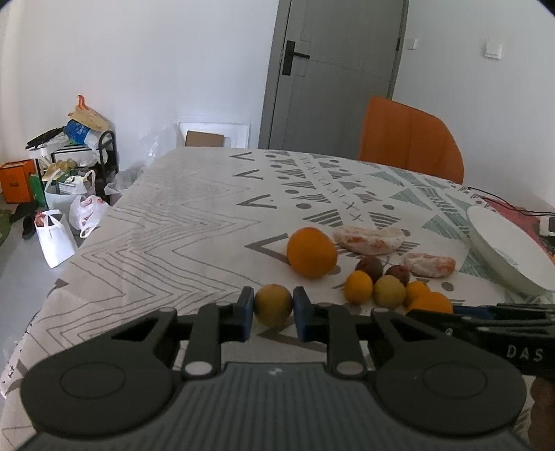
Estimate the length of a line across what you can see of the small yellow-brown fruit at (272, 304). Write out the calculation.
Real size ≈ 2.7 cm
Opposite edges: (266, 327), (279, 284)
Size in the image = sqrt((279 - 266)^2 + (327 - 284)^2) = 45 px
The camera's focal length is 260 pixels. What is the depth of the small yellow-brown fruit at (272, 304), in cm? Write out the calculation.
Distance = focal length * real size / size in the image = 260 * 2.7 / 45 = 15.6 cm
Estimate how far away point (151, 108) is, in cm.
136.5
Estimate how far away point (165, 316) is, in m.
0.088
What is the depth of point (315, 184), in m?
0.365
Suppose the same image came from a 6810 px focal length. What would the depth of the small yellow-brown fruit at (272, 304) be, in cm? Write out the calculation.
Distance = focal length * real size / size in the image = 6810 * 2.7 / 45 = 408.6 cm
